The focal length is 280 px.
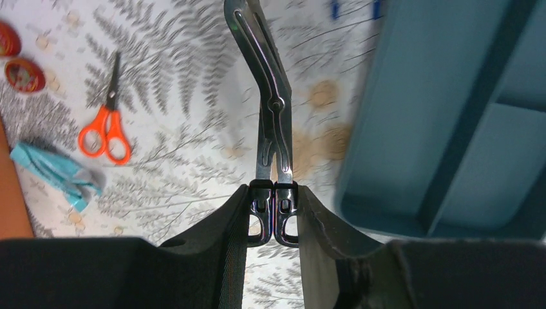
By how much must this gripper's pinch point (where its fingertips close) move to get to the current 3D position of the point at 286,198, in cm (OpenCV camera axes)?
(0.6, 0.3, -0.5)

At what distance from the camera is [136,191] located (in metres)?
0.247

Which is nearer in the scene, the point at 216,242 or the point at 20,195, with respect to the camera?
the point at 216,242

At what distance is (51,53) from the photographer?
20.6 centimetres

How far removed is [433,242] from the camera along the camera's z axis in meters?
0.033

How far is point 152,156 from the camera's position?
0.232 meters

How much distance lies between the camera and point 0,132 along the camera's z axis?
230 millimetres

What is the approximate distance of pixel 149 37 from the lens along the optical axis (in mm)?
196

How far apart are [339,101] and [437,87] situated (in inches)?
2.65

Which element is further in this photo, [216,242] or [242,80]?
[242,80]

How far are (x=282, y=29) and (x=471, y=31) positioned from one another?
122mm

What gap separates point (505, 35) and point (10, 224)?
1.345 feet

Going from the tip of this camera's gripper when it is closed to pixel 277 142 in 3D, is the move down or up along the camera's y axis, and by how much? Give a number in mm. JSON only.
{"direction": "up", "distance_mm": 26}

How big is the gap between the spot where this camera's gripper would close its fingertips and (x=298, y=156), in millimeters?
77

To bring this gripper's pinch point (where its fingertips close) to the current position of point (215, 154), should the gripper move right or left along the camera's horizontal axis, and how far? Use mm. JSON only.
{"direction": "left", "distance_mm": 48}

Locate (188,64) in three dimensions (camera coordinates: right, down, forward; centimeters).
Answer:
(-6.3, -6.8, 20.1)

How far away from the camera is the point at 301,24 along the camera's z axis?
186mm

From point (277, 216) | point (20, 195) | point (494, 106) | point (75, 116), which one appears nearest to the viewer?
point (277, 216)

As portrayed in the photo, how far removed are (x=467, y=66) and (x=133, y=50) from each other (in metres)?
0.234

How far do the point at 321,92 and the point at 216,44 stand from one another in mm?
82

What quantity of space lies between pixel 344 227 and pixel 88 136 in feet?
0.759

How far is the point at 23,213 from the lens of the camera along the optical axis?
0.260 m

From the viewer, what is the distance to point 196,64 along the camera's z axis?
20.1 centimetres

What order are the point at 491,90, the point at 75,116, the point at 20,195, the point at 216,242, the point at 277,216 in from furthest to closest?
the point at 20,195 > the point at 75,116 > the point at 491,90 > the point at 277,216 > the point at 216,242

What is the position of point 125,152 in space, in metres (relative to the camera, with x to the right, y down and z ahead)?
(-0.127, -0.005, 0.233)

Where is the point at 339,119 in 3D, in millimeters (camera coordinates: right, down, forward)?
(48, -29, 208)

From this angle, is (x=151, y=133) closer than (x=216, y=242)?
No
